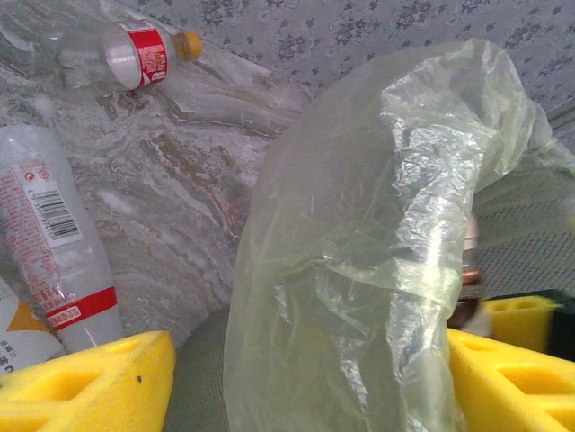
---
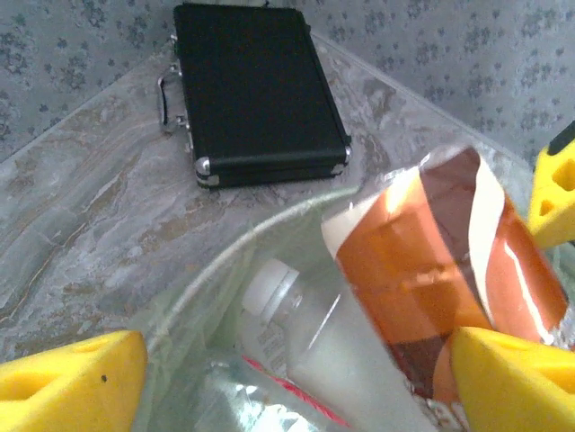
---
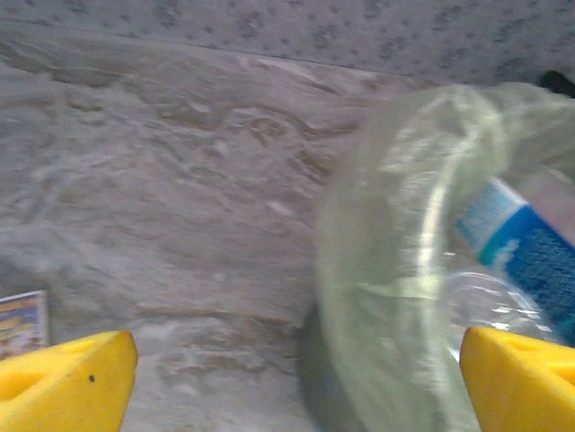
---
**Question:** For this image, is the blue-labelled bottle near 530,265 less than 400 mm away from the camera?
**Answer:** yes

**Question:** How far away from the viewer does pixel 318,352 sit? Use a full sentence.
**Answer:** The camera sees pixel 318,352 at a depth of 387 mm.

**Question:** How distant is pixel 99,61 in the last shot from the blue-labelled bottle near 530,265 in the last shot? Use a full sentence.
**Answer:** The blue-labelled bottle near 530,265 in the last shot and pixel 99,61 in the last shot are 534 mm apart.

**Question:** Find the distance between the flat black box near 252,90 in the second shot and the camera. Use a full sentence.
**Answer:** In camera coordinates, the flat black box near 252,90 in the second shot has a depth of 478 mm.

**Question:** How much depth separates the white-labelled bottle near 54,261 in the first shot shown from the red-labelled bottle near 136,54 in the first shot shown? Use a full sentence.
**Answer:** The front-to-back separation from the white-labelled bottle near 54,261 in the first shot shown back to the red-labelled bottle near 136,54 in the first shot shown is 96 mm.

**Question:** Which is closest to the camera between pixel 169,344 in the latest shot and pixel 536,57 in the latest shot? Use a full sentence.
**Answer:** Of pixel 536,57 in the latest shot and pixel 169,344 in the latest shot, the one nearer the lens is pixel 169,344 in the latest shot.

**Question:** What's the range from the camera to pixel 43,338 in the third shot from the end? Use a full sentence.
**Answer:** Along the camera's viewing axis, pixel 43,338 in the third shot from the end is 218 mm out.

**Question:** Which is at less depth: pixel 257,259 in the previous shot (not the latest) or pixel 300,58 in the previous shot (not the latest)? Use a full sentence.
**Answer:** Of the two, pixel 257,259 in the previous shot (not the latest) and pixel 300,58 in the previous shot (not the latest), the one nearest the camera is pixel 257,259 in the previous shot (not the latest).

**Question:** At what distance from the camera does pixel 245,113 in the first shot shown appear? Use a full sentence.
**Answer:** The estimated depth of pixel 245,113 in the first shot shown from the camera is 462 mm.

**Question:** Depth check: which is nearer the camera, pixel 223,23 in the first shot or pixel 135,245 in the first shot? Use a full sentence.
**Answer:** For pixel 223,23 in the first shot versus pixel 135,245 in the first shot, closer to the camera is pixel 135,245 in the first shot.

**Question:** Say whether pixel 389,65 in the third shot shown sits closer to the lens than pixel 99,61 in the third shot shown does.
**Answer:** no

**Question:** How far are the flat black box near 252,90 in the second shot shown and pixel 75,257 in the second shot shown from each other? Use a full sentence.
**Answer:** The distance separating the flat black box near 252,90 in the second shot shown and pixel 75,257 in the second shot shown is roughly 301 mm.

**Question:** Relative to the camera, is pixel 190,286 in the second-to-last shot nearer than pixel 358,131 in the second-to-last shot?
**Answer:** yes

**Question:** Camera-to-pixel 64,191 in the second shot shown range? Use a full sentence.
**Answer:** The z-distance from the camera to pixel 64,191 in the second shot shown is 426 mm.

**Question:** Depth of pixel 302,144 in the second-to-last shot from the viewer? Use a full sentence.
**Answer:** From the lens, pixel 302,144 in the second-to-last shot is about 457 mm away.

